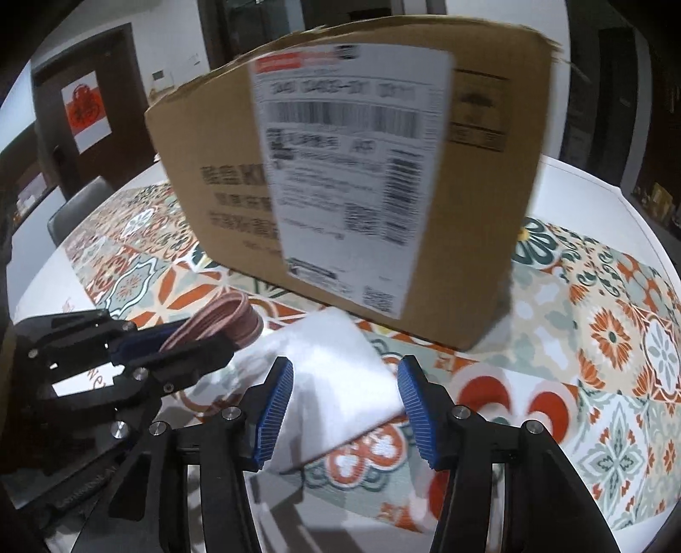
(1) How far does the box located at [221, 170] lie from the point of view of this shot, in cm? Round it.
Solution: 12 centimetres
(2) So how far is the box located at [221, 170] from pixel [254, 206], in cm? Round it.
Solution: 3 centimetres
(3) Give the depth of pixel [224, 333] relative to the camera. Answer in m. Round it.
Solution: 0.11 metres
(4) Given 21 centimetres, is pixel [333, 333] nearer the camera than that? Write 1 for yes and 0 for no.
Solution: 1
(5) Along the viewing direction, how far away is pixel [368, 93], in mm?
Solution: 63 millimetres
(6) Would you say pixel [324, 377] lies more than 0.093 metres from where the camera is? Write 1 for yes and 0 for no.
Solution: 1
